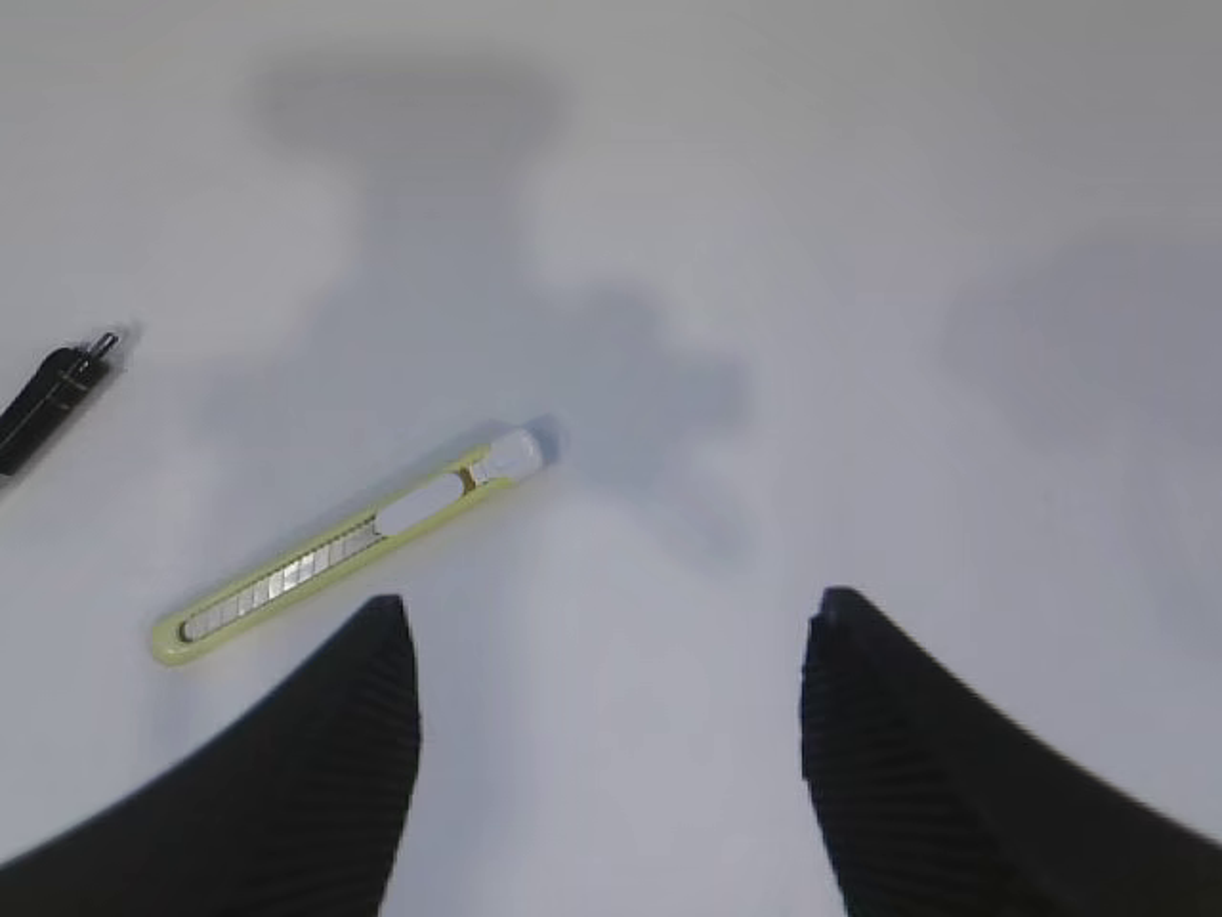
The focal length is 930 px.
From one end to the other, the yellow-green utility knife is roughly 12.8 cm.
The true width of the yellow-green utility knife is 1.4 cm.
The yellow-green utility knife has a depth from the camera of 27.7 cm.
